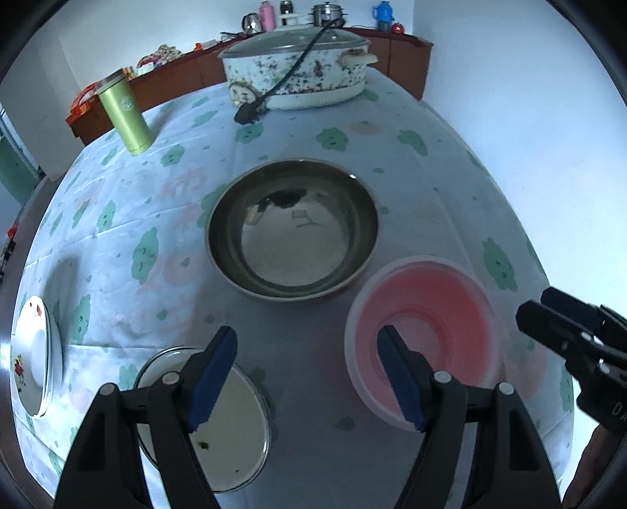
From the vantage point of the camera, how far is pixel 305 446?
0.471ft

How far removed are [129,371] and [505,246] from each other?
42.6 centimetres

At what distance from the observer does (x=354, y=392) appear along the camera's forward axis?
0.530 ft

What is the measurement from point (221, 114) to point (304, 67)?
189 mm

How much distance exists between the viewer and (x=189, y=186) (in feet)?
0.90

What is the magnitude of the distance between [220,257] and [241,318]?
60 millimetres

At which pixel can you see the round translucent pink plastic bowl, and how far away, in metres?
[421,336], 0.176 metres

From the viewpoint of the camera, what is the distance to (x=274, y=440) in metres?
0.15

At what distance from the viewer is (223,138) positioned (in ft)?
1.05

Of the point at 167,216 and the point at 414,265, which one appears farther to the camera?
the point at 167,216

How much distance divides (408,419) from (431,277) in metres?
0.12

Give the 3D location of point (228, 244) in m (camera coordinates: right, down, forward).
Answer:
(-0.059, -0.018, 0.175)

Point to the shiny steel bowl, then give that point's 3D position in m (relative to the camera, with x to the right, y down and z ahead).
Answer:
(292,231), at (-0.012, -0.030, 0.192)

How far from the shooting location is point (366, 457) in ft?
0.45

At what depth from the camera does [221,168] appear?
283mm

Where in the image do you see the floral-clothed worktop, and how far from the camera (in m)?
(412,165), 0.269 m

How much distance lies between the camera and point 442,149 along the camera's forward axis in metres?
0.29

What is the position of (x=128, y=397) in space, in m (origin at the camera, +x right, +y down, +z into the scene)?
(-0.067, 0.049, 0.062)

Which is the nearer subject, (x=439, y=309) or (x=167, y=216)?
(x=439, y=309)

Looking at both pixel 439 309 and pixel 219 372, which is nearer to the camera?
pixel 219 372
